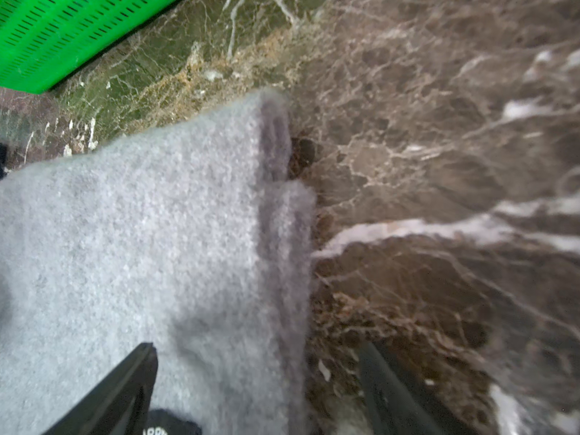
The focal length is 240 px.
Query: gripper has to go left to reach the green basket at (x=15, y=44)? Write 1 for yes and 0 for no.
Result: 1
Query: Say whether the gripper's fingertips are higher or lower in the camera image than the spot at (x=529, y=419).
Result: higher
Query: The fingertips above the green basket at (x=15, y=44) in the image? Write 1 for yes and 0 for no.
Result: 0
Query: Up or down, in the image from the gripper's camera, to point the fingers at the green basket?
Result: up
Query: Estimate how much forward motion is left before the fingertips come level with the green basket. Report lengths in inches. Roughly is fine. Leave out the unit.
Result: 7
